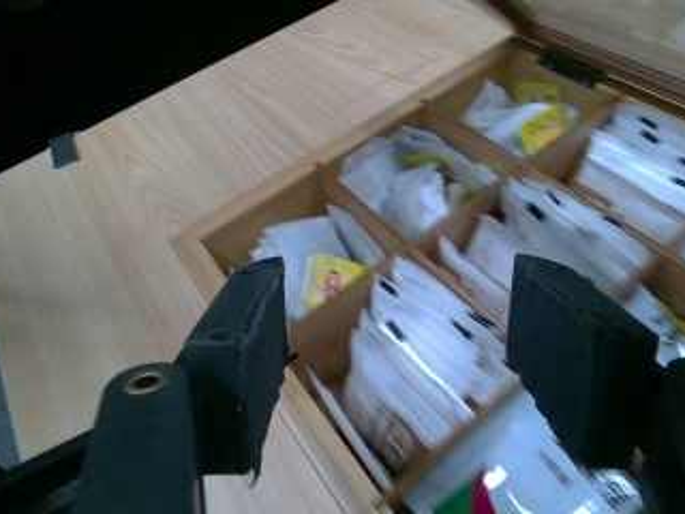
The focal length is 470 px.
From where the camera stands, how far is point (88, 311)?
0.300 m

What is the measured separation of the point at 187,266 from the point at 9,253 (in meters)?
0.221

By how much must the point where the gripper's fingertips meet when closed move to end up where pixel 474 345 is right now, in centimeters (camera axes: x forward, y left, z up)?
(5.0, -3.4, -2.5)

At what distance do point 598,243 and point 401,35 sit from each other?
0.326 meters

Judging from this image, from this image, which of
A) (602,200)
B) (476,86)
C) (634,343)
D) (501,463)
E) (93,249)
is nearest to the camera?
(634,343)

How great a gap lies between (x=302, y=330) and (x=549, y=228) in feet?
0.351

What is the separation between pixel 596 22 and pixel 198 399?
0.236 metres

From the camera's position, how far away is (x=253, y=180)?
1.131ft

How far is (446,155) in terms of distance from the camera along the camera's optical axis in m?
0.226

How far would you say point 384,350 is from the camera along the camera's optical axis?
6.81 inches

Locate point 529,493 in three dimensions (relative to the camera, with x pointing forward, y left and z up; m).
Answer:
(0.139, -0.057, -0.072)

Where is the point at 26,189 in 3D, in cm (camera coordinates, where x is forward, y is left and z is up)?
(38.7, 25.7, 5.5)

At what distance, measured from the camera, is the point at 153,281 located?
0.305m

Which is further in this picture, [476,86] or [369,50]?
[369,50]

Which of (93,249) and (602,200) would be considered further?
(93,249)

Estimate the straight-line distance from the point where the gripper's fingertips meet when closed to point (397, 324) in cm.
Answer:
6.8

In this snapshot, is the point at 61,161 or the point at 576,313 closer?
the point at 576,313

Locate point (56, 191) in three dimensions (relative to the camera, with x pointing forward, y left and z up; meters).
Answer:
(0.379, 0.228, 0.052)

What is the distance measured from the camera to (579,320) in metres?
0.074

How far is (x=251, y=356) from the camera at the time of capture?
0.073m

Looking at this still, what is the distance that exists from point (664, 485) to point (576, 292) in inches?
1.25

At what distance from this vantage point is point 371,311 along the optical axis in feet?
0.614

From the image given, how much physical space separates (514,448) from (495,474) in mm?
10

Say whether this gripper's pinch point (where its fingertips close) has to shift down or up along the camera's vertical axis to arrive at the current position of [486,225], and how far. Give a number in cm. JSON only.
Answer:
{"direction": "up", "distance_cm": 2.0}

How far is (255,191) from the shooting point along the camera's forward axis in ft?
0.748

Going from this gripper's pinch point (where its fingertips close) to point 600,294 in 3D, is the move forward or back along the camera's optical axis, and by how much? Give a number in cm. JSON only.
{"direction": "back", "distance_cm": 3.2}

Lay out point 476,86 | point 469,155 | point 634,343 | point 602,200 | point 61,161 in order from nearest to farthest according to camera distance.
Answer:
1. point 634,343
2. point 602,200
3. point 469,155
4. point 476,86
5. point 61,161
